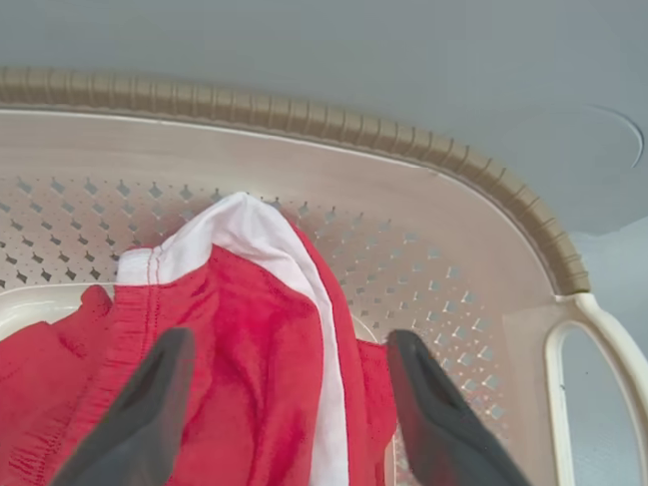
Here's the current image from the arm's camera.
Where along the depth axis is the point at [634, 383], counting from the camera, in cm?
14.2 centimetres.
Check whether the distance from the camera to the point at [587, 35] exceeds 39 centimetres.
No.
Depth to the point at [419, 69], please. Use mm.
224 millimetres.
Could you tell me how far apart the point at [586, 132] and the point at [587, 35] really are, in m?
0.068 metres.
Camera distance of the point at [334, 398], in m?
0.145 metres.
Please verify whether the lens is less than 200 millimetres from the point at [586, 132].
No.
